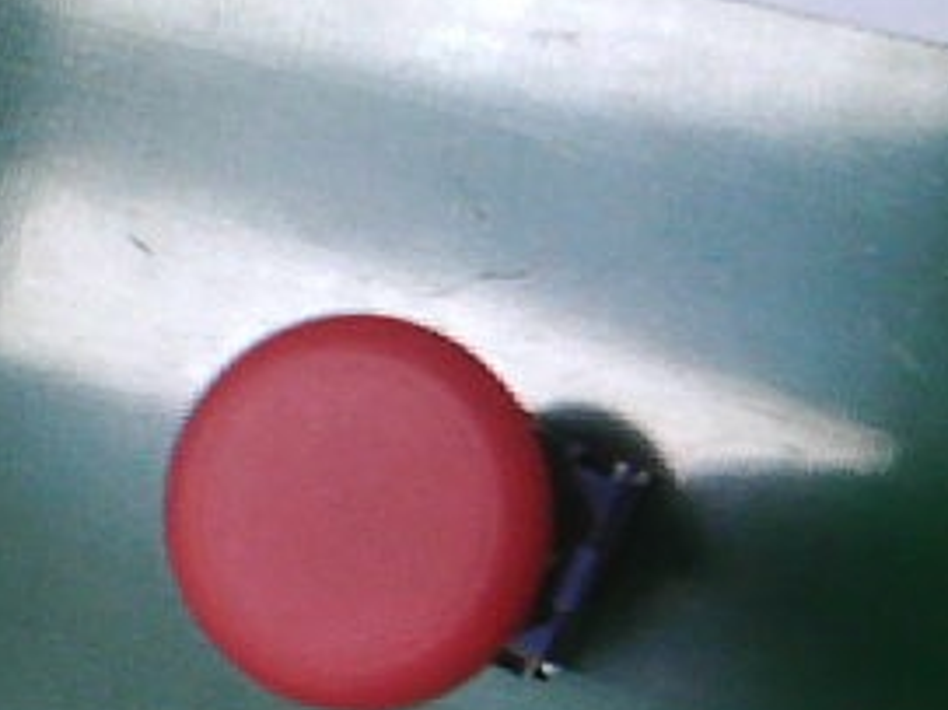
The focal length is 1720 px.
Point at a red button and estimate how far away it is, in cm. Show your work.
Location: (358, 480)
Opposite edges: (360, 316), (360, 708)
Apparent span = 708 - 316 = 392 px
Real span ≈ 3.5 cm
Depth = focal length · real span / apparent span = 1720 · 3.5 / 392 = 15.4 cm
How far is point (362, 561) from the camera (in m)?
0.151
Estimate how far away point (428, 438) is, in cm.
15.0
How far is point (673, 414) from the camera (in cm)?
23.0
